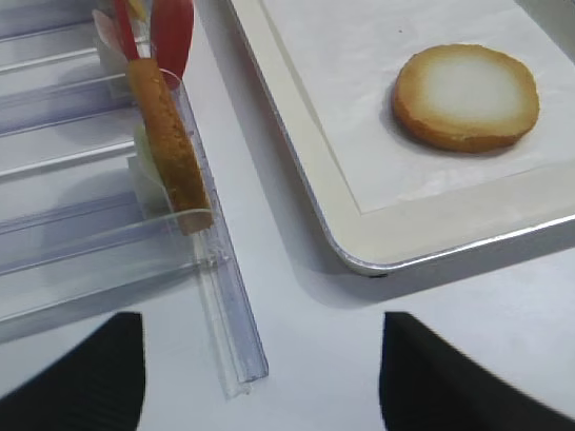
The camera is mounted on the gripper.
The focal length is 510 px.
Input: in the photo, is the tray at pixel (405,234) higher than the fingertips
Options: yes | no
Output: yes
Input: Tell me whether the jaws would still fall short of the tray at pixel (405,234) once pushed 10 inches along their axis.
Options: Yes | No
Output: No
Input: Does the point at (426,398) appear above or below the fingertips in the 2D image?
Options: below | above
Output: below
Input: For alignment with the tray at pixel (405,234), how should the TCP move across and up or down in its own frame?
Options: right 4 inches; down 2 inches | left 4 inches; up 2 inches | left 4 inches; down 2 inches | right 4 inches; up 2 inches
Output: right 4 inches; down 2 inches
